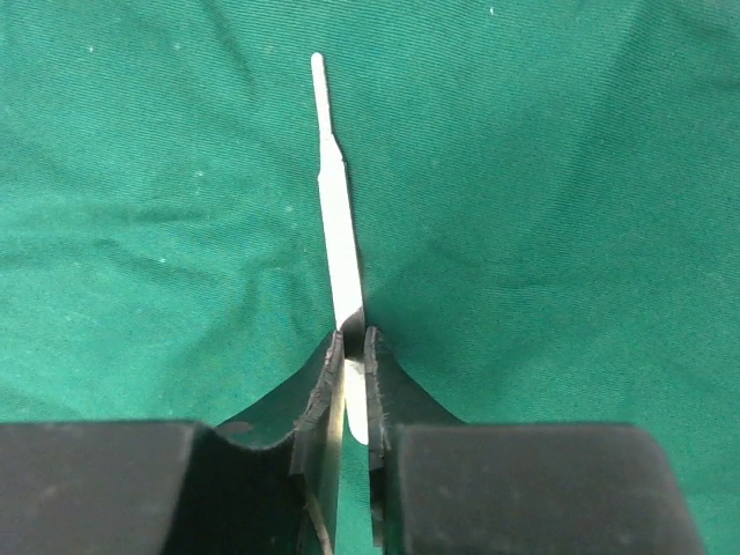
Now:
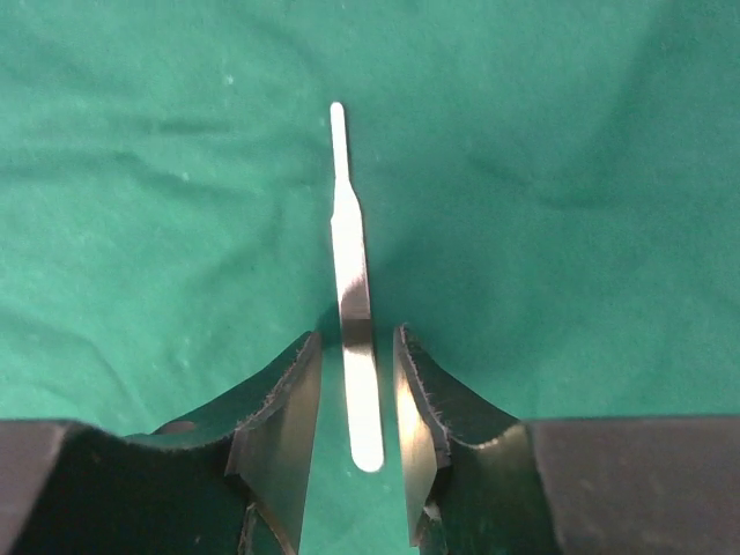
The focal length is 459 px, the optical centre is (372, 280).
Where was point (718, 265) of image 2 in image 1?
[670, 334]
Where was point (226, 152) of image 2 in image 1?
[199, 238]
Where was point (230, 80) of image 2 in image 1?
[200, 174]
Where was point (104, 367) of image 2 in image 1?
hidden
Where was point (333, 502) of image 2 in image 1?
out of view
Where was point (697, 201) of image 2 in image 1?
[646, 276]
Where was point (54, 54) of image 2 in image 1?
[37, 155]
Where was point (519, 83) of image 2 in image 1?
[471, 172]
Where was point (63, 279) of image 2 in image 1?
[50, 356]
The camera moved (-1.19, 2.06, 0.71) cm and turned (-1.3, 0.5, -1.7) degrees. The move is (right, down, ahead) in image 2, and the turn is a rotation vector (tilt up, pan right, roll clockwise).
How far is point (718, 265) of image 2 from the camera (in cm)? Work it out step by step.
Same point in image 1: (670, 334)
Lens distortion: small
Corrected for the turn = (670, 334) rotated by (1.3, -0.5, 1.7) degrees = (662, 332)
Parallax in y = 332 - 265 = 67 px
Pixels from centre = 332 - 280 = 52 px
Depth = (focal length * move down - pixels from centre * move ahead) / parallax = (459 * 2.06 - 52 * 0.71) / 67 = (945.54 - 36.92) / 67 = 908.62 / 67 = 13.6 cm
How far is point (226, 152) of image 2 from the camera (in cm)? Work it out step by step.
Same point in image 1: (199, 238)
Lens distortion: small
Corrected for the turn = (199, 238) rotated by (1.3, -0.5, 1.7) degrees = (195, 222)
Parallax in y = 222 - 152 = 70 px
Pixels from centre = 222 - 280 = -58 px
Depth = (focal length * move down - pixels from centre * move ahead) / parallax = (459 * 2.06 - (-58) * 0.71) / 70 = (945.54 - (-41.18)) / 70 = 986.72 / 70 = 14.1 cm
